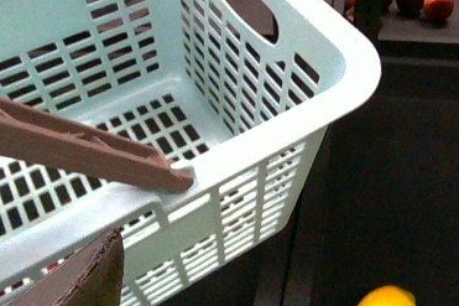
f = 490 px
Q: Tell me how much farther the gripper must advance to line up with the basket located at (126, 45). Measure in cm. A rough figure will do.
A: 35 cm
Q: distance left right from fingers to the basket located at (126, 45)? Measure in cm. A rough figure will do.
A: Left by 15 cm
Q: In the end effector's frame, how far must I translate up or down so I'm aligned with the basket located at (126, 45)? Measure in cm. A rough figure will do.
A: Down by 8 cm
